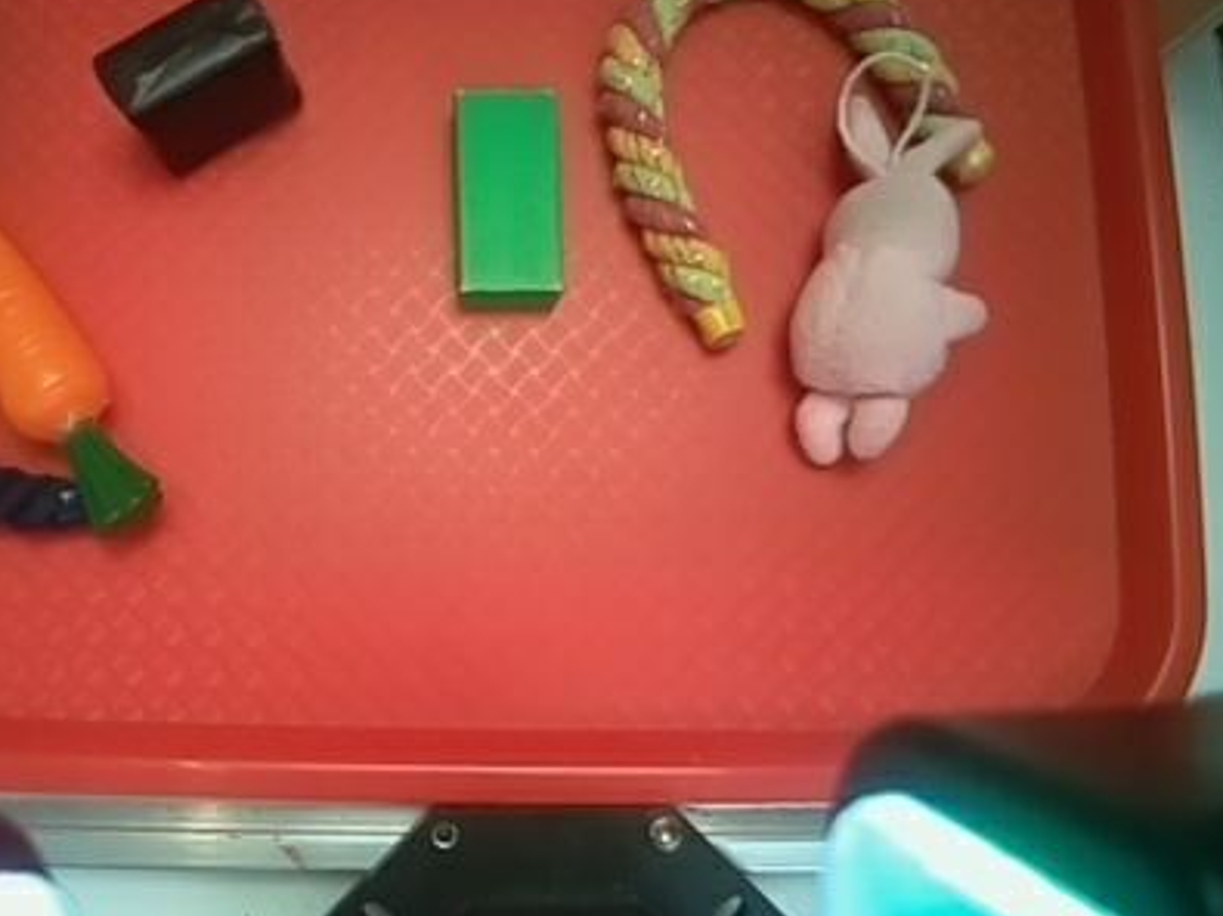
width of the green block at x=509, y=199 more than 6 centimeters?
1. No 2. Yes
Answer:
1
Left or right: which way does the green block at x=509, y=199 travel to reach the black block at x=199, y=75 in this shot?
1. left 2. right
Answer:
1
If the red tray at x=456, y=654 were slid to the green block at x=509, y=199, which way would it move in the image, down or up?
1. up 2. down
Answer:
1
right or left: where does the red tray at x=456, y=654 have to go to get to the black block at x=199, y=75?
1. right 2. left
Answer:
2
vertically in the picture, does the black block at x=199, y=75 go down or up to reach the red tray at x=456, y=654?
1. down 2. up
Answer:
1
